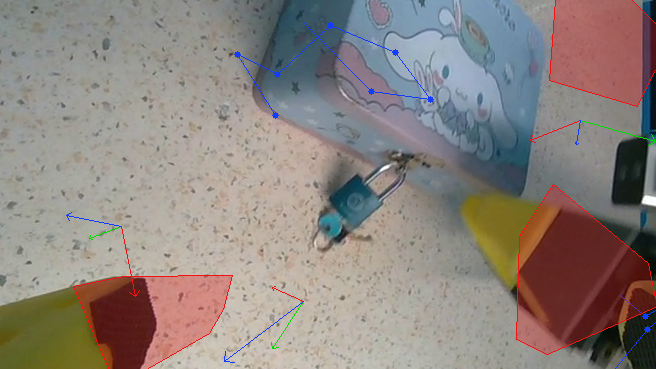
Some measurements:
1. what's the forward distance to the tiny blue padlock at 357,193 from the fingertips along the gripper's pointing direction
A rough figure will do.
The tiny blue padlock at 357,193: 0.17 m.
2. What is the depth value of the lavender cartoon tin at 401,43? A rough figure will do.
That's 0.24 m.
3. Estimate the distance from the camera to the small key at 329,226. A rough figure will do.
About 0.29 m.
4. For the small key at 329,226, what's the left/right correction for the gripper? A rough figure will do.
Probably 0.03 m left.
